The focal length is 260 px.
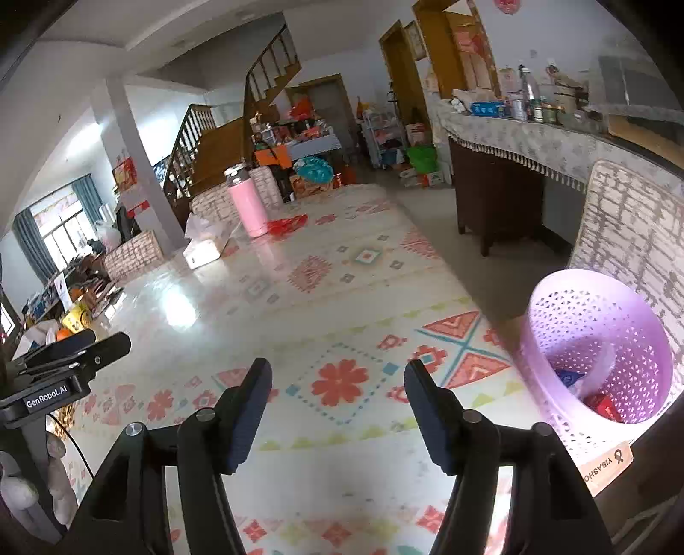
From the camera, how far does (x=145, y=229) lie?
2.411m

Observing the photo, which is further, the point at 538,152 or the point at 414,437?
the point at 538,152

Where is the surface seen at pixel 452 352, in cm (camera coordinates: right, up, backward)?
(10.8, -5.5, -22.6)

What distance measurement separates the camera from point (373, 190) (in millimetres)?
657

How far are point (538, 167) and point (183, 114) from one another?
19.080 feet

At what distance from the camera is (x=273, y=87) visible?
3.558 meters

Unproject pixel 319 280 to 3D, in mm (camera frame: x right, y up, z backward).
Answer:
(-27, 20, -384)

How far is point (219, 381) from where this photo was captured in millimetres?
277

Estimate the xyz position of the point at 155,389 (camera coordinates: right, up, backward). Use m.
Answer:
(-0.262, -0.137, -0.291)

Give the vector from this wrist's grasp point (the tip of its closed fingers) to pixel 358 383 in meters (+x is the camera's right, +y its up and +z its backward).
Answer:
(0.018, -0.045, -0.102)

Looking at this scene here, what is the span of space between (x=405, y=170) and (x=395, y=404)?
10.554 feet

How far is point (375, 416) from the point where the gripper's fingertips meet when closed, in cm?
10.1

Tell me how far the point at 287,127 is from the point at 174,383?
3370 millimetres

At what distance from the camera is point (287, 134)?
274.8 centimetres

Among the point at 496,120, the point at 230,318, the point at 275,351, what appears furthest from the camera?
the point at 496,120

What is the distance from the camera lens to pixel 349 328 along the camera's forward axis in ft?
0.950

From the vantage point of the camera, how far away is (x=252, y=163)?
2511 mm

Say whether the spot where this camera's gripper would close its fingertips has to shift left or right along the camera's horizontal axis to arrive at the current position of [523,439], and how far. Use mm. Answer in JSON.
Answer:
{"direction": "right", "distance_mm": 60}

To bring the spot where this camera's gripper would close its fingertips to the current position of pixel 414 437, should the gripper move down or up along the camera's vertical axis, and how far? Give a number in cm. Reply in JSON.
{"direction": "down", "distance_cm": 7.4}

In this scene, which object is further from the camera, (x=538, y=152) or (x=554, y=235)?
(x=554, y=235)

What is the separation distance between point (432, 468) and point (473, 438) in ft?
0.407

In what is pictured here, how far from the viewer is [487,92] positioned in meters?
1.108

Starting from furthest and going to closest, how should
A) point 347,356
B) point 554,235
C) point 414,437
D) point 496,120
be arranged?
point 554,235 → point 496,120 → point 347,356 → point 414,437

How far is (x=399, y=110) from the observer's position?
122.41 inches

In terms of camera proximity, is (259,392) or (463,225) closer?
(259,392)

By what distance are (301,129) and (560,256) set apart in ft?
10.105

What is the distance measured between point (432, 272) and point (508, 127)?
101.6cm
